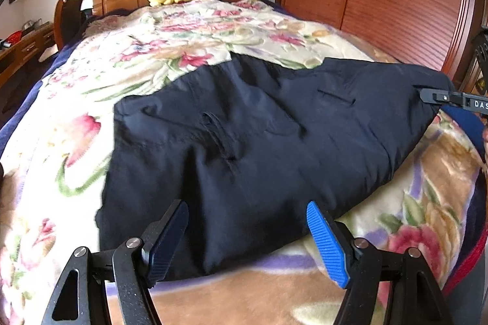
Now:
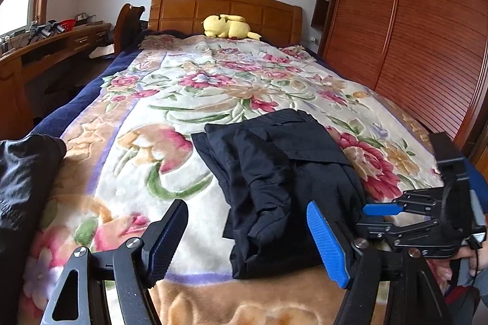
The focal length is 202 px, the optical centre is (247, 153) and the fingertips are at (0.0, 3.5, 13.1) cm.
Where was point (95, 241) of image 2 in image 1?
[20, 255]
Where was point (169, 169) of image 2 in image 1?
[74, 161]
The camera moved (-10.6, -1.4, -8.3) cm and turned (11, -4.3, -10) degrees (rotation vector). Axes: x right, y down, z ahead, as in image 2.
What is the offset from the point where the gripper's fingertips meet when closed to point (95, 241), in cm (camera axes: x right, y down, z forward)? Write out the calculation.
Match in image 1: (20, 255)
Lens distortion: too large to triangulate
Estimated depth ≈ 17.3 cm
Right of the camera ≈ -18.2 cm
Down from the camera ≈ 10.6 cm
From the fingertips = (right, down, depth) - fingertips = (-18.2, 10.6, 17.3) - (0.0, 3.5, 13.1) = (-18.2, 7.1, 4.2) cm
Is that point where the fingertips would close? no
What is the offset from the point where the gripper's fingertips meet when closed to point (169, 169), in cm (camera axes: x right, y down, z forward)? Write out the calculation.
Match in image 1: (74, 161)
Lens distortion: too large to triangulate
Estimated depth ≈ 30.3 cm
Right of the camera ≈ -12.3 cm
Down from the camera ≈ 2.6 cm
From the fingertips = (right, down, depth) - fingertips = (-12.3, 2.6, 30.3) - (0.0, 3.5, 13.1) = (-12.3, -0.9, 17.2) cm
Is that point where the fingertips would close? no
